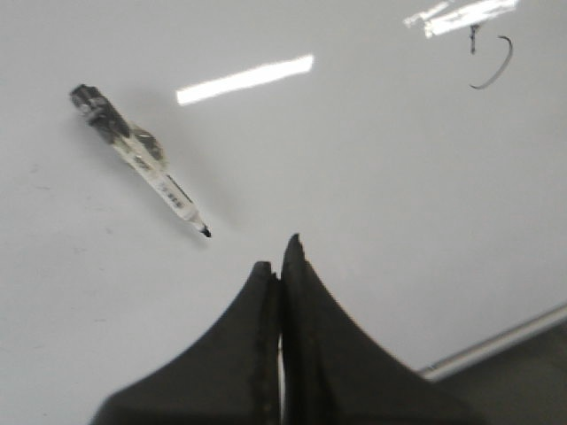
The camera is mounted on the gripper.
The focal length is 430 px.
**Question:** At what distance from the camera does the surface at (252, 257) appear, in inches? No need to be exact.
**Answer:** around 14 in

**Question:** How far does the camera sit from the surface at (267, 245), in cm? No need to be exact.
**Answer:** around 37 cm

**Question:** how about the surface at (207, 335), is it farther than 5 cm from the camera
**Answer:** yes

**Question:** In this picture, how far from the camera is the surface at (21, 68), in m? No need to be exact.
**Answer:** around 0.30 m

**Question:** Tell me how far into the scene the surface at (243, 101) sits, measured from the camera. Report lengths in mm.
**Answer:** around 343 mm

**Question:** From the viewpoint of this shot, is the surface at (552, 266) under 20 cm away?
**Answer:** no

